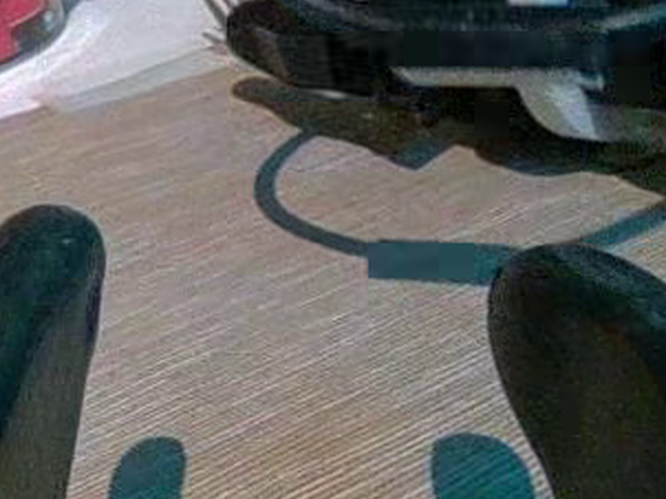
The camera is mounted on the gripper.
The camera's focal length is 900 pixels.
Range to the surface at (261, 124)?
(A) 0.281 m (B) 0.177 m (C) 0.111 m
(A) 0.281 m
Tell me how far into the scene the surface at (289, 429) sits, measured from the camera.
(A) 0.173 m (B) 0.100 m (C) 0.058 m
(A) 0.173 m
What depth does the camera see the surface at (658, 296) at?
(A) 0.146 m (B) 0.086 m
(B) 0.086 m
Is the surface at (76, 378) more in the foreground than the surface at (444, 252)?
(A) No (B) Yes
(B) Yes
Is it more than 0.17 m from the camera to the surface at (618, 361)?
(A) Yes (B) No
(B) No
